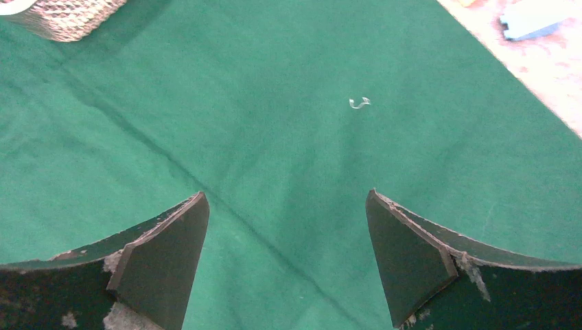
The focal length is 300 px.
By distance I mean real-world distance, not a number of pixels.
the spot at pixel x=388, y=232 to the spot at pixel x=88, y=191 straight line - 25 centimetres
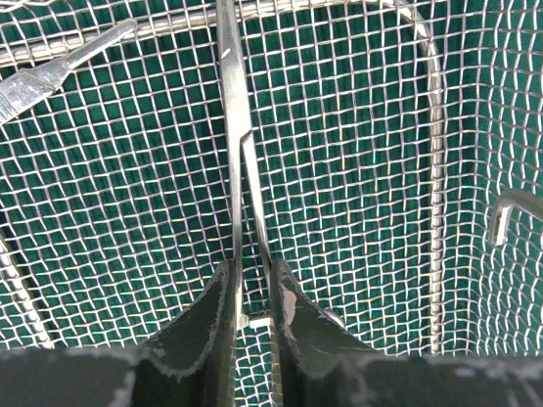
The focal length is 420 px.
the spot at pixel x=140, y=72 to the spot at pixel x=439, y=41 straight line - 9 centimetres
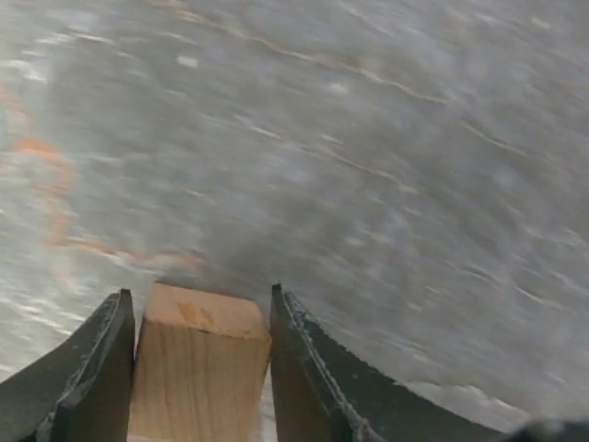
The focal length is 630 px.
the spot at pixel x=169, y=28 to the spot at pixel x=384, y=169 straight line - 7 centimetres
